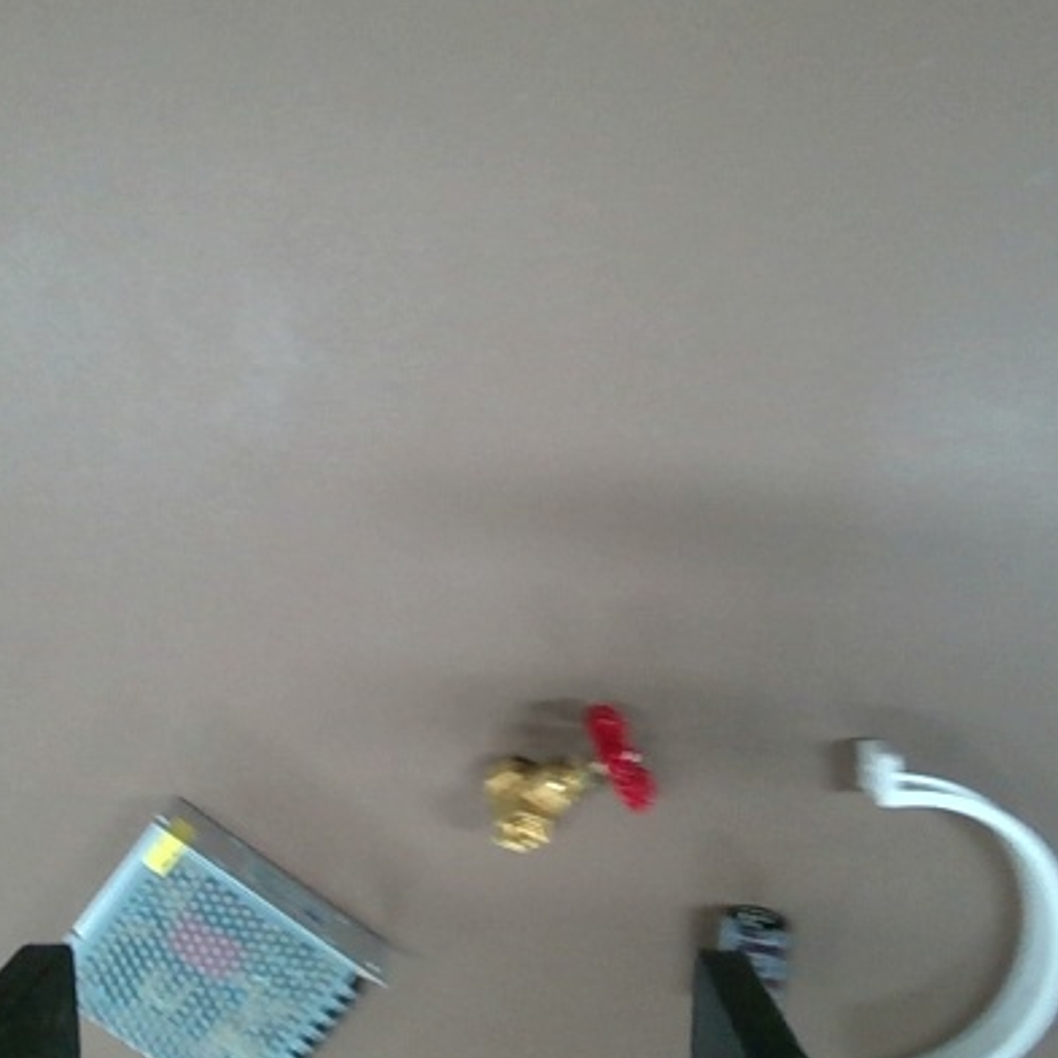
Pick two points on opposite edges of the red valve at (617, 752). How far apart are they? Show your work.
True size ≈ 5.1 cm
Edge pixels: (596, 706), (644, 809)
Size in pixels = sqrt((644 - 596)^2 + (809 - 706)^2) = 114 px
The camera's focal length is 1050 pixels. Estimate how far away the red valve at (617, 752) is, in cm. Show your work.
Depth = focal length * true size / size in pixels = 1050 * 5.1 / 114 = 47.0 cm
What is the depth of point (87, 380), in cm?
47.2
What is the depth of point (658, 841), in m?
0.512
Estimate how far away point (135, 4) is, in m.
0.446
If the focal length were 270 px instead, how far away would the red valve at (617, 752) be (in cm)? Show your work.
Depth = focal length * true size / size in pixels = 270 * 5.1 / 114 = 12.1 cm
